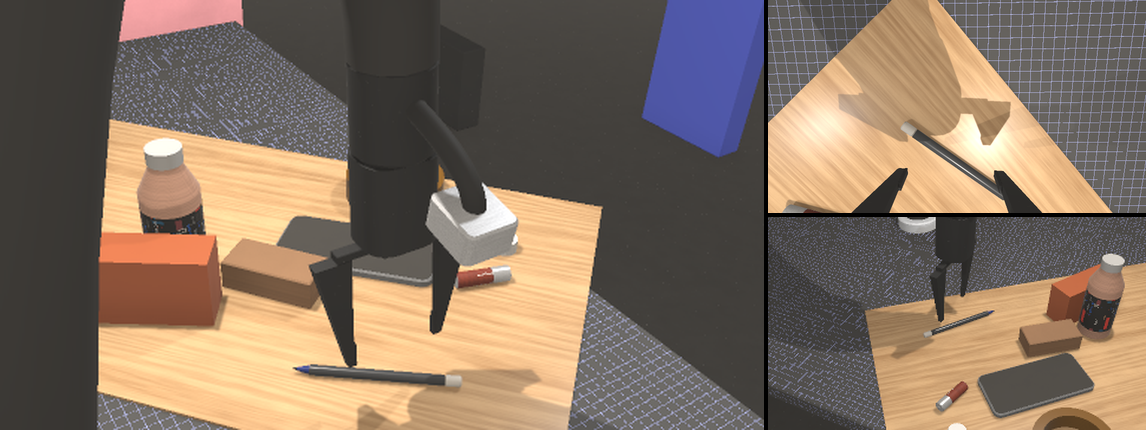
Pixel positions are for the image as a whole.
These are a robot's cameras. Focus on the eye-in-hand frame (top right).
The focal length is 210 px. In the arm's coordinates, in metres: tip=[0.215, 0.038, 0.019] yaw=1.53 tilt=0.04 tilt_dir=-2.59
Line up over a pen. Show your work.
Pen: at (951, 159)
Where the gripper would land: (952, 155)
Error right in the image ≈ -0.001 m
Error up in the image ≈ -0.002 m
Image right, in the arm's axes = (cos(yaw), sin(yaw)) = (cos(1.53), sin(1.53)) = (0.041, 0.999)
Image up, in the arm's axes = (-sin(yaw), cos(yaw)) = (-0.999, 0.041)
Move = error right × image right + error up × image up = -0.001 × (0.041, 0.999) + (-0.002) × (-0.999, 0.041) = (0.002, -0.001) m
Goal = tip + move = (0.215, 0.038) + (0.002, -0.001) = (0.217, 0.037) m
Length of the move = √(0.002² + (-0.001)²) = 0.002 m
Lined up before the move (within 0.02 m)? 0.002 < 0.02, so yes
